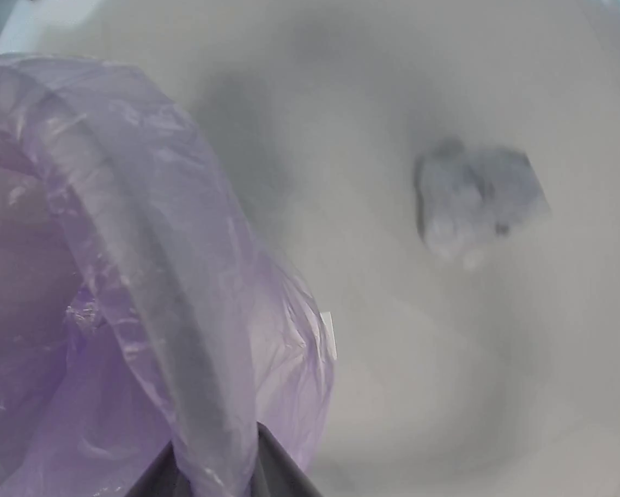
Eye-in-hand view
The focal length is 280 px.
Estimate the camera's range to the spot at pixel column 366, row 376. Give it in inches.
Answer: Around 12 inches.
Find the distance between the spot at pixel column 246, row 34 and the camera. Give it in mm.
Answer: Around 287 millimeters.
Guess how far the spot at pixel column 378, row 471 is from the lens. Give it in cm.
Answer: Around 30 centimeters.
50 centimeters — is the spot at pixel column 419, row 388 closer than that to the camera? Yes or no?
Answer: Yes.
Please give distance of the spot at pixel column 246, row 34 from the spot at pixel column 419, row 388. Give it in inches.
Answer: Around 18 inches.
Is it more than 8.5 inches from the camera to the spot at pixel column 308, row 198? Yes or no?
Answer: Yes.
